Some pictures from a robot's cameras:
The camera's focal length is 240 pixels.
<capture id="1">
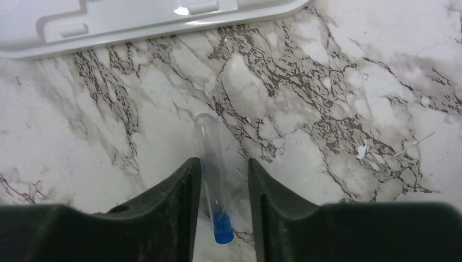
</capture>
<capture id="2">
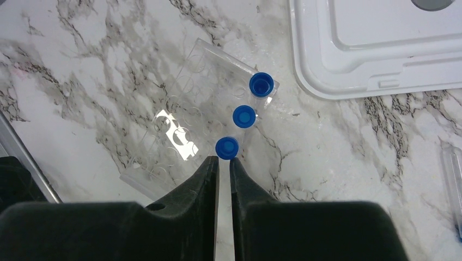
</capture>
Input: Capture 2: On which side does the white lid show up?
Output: right
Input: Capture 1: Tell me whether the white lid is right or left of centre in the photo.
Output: left
